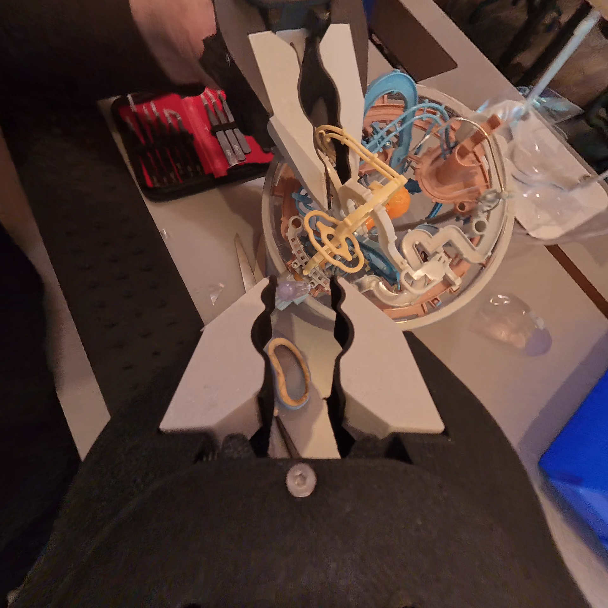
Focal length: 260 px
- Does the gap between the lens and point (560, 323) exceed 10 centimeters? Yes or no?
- yes
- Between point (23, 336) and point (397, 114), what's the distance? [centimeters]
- approx. 37.5 centimeters
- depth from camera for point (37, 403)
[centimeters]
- approx. 22.0 centimeters
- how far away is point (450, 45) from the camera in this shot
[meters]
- approx. 0.444 meters
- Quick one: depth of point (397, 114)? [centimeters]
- approx. 22.0 centimeters
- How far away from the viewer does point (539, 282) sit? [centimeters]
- approx. 33.0 centimeters
